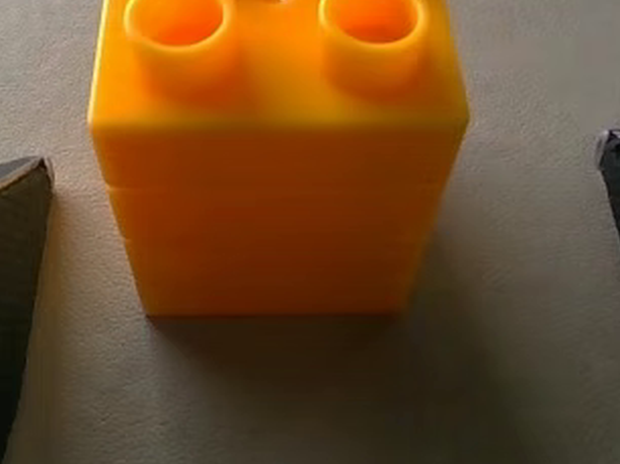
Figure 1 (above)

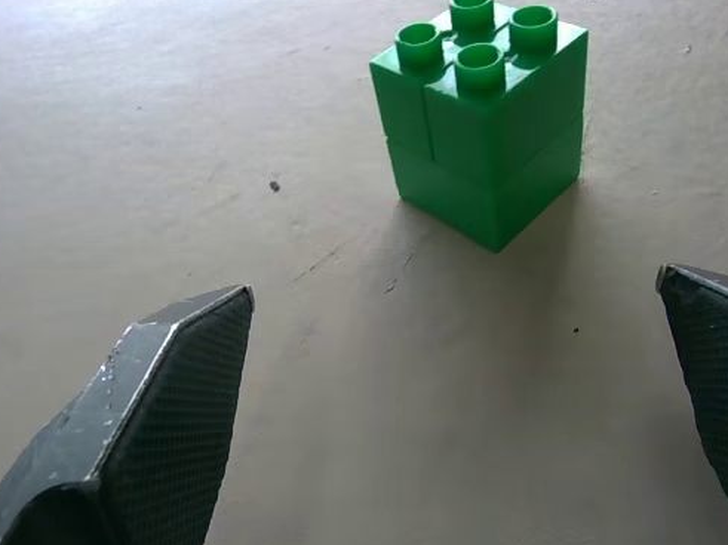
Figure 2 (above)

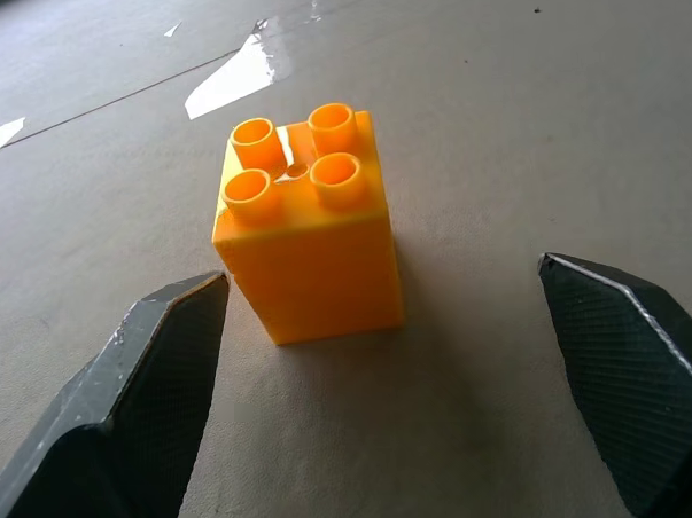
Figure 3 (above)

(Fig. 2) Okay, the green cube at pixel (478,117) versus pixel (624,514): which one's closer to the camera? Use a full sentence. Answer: In the comparison between the green cube at pixel (478,117) and pixel (624,514), the closer to the camera is pixel (624,514).
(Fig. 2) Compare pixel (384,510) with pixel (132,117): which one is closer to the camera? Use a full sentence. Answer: Comparing pixel (384,510) and pixel (132,117), the smaller distance from the camera belongs to pixel (384,510).
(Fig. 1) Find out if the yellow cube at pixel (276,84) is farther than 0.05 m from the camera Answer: Yep.
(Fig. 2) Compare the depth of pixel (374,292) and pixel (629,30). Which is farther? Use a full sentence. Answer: From the camera's viewpoint, the farther of pixel (374,292) and pixel (629,30) is pixel (629,30).
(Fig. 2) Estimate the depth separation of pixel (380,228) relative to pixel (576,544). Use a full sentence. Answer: Pixel (380,228) sits deeper in the scene than pixel (576,544), by 0.058 m.
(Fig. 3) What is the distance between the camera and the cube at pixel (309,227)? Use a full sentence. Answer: Measured from the camera, the cube at pixel (309,227) is 0.080 m away.
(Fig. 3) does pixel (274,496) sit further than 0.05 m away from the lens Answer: Yep.
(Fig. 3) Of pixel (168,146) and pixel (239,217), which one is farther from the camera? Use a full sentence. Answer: From the camera's viewpoint, the farther of pixel (239,217) and pixel (168,146) is pixel (168,146).
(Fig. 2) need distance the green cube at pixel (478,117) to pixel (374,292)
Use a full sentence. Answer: The direct distance between the green cube at pixel (478,117) and pixel (374,292) works out to 0.047 m.
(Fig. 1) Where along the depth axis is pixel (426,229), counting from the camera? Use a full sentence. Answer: Pixel (426,229) has a depth from the camera of 0.080 m.
